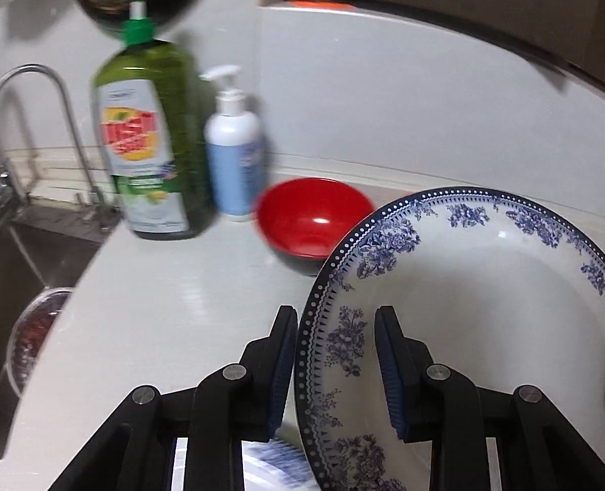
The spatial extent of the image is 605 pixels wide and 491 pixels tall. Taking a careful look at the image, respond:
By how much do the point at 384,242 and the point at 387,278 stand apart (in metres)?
0.019

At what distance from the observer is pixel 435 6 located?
8.94 inches

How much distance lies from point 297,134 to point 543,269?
0.297 metres

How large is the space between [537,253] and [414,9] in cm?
27.8

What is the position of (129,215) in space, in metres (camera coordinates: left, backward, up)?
(0.198, -0.313, 0.032)

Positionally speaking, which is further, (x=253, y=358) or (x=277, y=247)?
(x=277, y=247)

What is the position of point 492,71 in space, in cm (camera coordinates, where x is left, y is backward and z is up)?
(-20.1, -24.8, 19.0)

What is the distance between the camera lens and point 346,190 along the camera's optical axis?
0.324 m

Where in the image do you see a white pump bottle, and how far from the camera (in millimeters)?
(234, 151), 300 millimeters

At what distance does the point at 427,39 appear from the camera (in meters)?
0.245

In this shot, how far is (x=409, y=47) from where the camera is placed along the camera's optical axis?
25.6 cm

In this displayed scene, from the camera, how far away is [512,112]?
0.897 feet

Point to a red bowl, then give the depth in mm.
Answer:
[315, 216], 340 mm

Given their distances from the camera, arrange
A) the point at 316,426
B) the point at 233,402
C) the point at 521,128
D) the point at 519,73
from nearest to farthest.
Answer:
the point at 233,402 < the point at 316,426 < the point at 519,73 < the point at 521,128

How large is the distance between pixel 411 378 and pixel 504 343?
0.109 meters

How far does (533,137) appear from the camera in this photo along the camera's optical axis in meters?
0.285

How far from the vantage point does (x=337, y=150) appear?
360 millimetres

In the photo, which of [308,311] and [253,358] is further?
[308,311]

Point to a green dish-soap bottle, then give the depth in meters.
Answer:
(148,141), 0.250 meters

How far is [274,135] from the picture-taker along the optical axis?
358 millimetres
